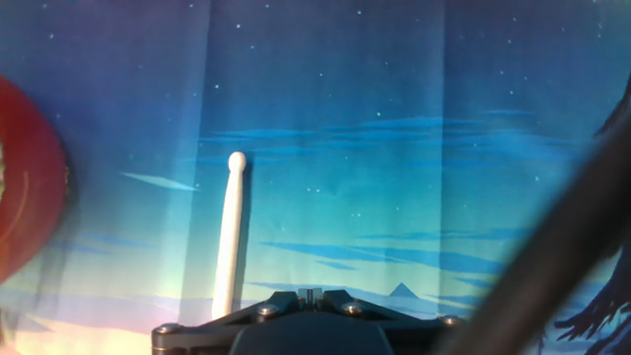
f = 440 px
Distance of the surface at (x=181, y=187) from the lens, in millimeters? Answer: Approx. 380 mm.
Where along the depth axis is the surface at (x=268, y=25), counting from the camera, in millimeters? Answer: Approx. 405 mm.
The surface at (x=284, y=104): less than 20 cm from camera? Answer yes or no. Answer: No.
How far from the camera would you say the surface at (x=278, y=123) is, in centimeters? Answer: Approx. 39.6 cm.
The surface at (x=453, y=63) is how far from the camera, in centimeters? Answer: Approx. 42.3 cm.
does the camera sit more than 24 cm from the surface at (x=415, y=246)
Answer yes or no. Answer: Yes.
